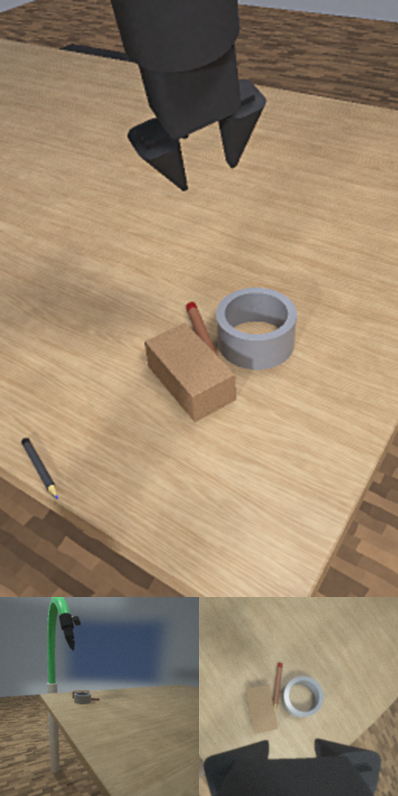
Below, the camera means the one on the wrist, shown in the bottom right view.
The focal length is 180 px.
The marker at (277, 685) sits 439 millimetres from the camera.
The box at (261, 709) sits 392 millimetres from the camera.
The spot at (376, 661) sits 552 millimetres from the camera.
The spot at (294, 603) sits 507 millimetres from the camera.
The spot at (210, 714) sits 400 millimetres from the camera.
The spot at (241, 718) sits 419 millimetres from the camera.
